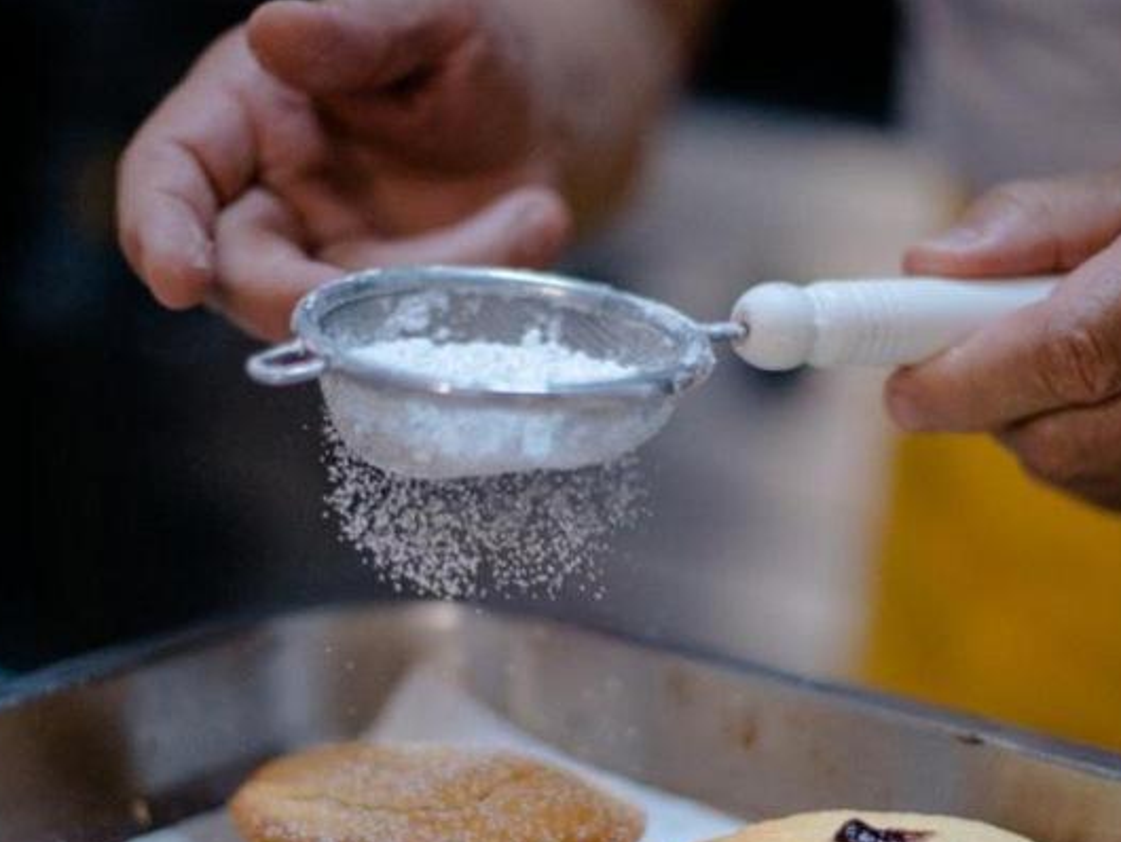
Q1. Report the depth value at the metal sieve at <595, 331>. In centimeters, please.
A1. Approx. 64.0 centimetres.

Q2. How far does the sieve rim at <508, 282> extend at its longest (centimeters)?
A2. Approx. 7.6 centimetres.

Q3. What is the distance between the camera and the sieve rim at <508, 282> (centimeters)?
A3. Approx. 64.5 centimetres.

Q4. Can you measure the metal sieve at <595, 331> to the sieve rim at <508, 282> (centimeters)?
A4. Approx. 2.0 centimetres.

